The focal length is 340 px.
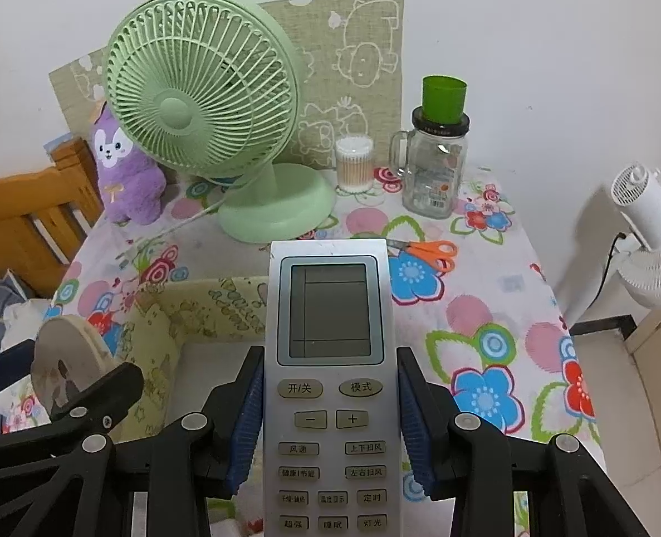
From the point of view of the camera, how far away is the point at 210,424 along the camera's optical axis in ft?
0.24

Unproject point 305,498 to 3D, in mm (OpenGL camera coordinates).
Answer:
(-8, -70, -87)

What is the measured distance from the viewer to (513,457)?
0.07 m

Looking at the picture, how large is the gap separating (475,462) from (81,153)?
0.69 metres

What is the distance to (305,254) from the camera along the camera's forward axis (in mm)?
124

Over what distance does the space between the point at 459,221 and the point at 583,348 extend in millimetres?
1037

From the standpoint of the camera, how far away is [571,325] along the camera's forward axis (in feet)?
2.21

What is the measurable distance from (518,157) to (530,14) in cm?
26.7

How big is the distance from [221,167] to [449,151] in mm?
260

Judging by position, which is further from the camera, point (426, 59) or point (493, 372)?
point (426, 59)

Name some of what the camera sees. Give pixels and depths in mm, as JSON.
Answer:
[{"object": "silver air-conditioner remote", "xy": [331, 362], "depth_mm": 106}, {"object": "cream container", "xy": [66, 362], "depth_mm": 126}]

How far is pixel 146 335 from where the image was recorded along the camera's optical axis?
27.1 cm

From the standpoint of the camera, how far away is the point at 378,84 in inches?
17.87

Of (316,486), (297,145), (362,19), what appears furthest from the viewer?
(297,145)

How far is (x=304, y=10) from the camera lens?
368 mm

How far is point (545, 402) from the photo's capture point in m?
0.27

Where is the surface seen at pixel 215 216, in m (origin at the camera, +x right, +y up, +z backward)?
(-0.174, 0.078, -0.493)

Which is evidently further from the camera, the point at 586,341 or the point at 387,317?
the point at 586,341
